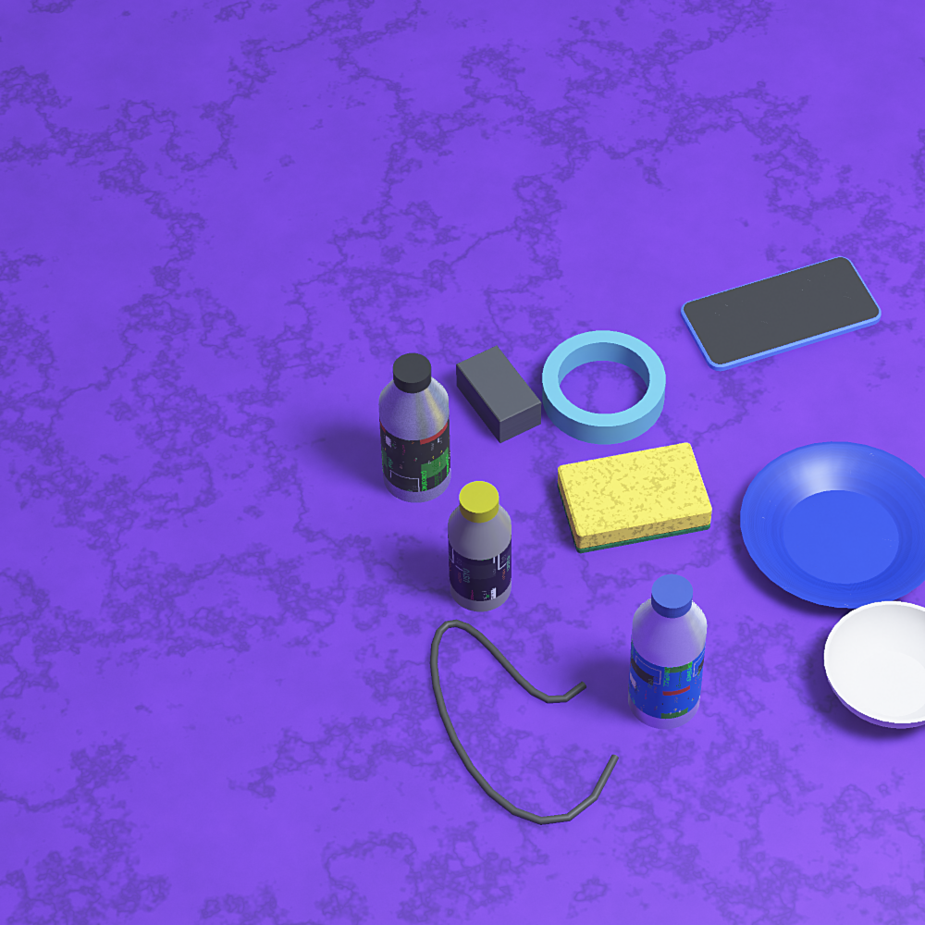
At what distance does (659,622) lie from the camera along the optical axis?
2025 mm

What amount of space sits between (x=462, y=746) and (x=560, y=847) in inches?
4.40

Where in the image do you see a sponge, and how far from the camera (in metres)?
(634, 498), 2.214 metres

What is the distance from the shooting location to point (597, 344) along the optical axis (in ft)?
7.600

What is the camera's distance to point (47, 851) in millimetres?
2060

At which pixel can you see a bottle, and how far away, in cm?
(414, 432), 217.3 cm

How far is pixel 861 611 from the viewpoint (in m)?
2.137

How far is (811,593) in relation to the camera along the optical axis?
7.111 ft

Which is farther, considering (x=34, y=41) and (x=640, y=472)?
(x=34, y=41)

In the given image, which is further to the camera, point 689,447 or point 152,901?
point 689,447

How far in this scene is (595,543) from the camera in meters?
2.207

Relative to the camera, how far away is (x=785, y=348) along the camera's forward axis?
7.647ft

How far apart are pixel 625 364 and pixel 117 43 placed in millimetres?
600

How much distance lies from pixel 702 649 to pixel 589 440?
283 millimetres

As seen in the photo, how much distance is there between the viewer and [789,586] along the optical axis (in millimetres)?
2168

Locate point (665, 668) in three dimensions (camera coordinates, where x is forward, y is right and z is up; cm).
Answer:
(204.8, 15.0, -15.2)

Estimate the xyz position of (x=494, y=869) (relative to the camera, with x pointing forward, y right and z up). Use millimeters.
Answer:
(2045, 23, -300)

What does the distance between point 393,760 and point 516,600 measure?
0.173 meters

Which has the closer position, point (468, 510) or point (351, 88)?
point (468, 510)
